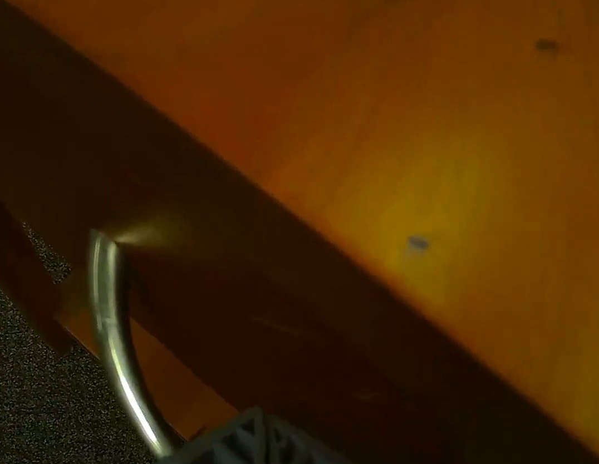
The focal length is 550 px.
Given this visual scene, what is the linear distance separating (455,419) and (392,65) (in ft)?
0.145

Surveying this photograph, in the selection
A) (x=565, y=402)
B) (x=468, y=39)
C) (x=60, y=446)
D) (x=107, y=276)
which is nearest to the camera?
(x=565, y=402)

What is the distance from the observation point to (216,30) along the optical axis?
0.067 metres

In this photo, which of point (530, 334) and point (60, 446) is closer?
point (530, 334)

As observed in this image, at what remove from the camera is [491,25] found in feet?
0.254

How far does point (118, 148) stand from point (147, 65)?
14mm

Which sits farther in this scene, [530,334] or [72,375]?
[72,375]

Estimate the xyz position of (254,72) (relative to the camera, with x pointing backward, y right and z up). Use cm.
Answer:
(-6.5, -0.5, 1.9)

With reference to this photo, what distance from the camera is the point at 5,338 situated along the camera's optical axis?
2.026 ft

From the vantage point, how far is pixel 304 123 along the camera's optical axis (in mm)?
63

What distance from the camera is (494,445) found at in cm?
6.2

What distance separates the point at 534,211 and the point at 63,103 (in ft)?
0.205

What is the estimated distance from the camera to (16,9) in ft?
0.212

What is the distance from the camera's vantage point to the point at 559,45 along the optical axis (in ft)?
0.258

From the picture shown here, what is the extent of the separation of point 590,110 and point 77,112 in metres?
0.069

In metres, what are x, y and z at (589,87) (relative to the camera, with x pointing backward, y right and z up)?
(-0.075, 0.040, 0.020)

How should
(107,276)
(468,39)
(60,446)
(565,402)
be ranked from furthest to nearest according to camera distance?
1. (60,446)
2. (107,276)
3. (468,39)
4. (565,402)

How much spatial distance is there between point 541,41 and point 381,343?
1.96 inches

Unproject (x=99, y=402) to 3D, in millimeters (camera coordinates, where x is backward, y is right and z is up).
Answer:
(-605, -235, -199)

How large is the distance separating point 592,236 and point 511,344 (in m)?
0.019

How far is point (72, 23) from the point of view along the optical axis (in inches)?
2.52

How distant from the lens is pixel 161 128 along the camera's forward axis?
0.062m
